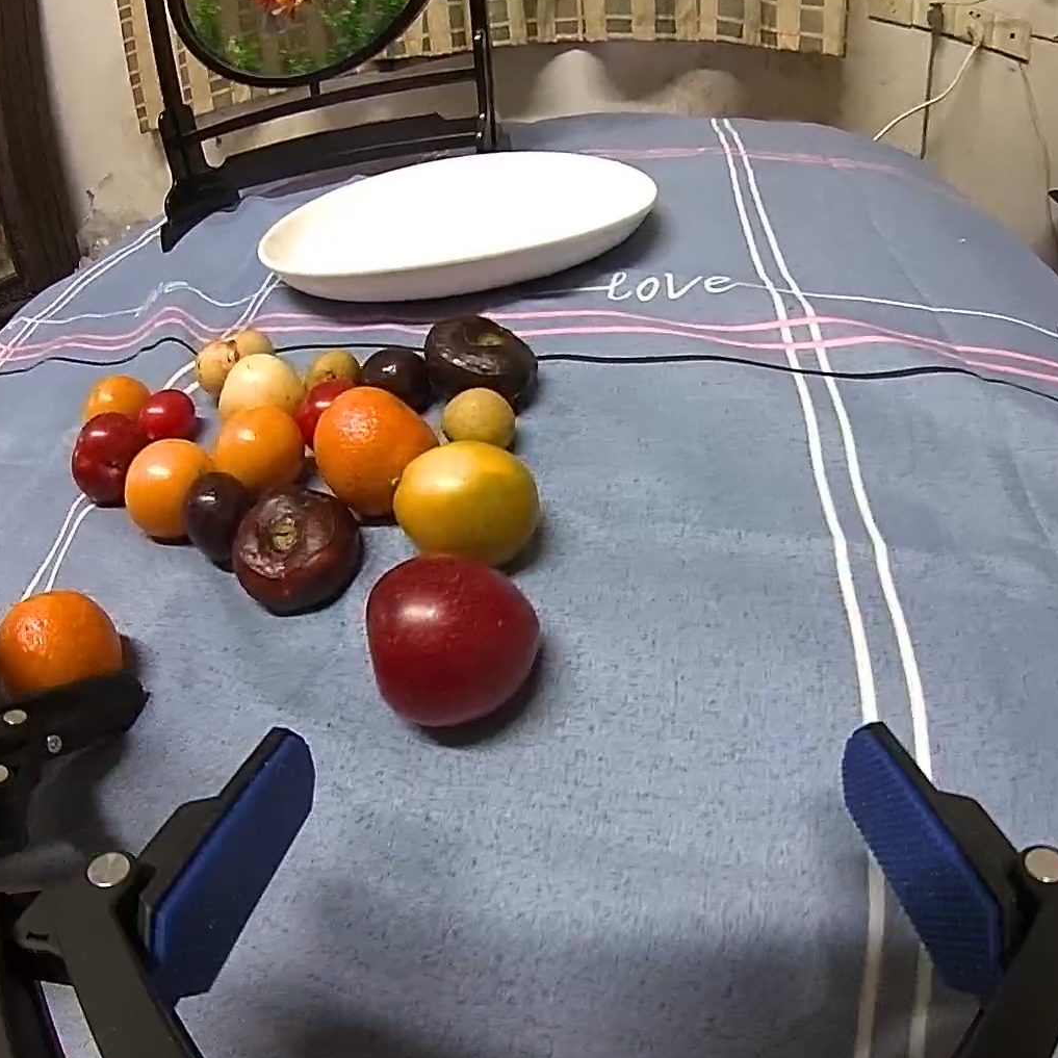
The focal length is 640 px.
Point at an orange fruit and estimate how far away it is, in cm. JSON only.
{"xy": [370, 435], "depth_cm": 18.5}
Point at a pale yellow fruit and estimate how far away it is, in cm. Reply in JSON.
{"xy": [481, 416], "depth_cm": 21.5}
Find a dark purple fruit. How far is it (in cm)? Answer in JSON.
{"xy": [295, 552], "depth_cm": 17.7}
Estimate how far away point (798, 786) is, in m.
0.136
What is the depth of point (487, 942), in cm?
11.7
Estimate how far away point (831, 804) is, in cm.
13.2
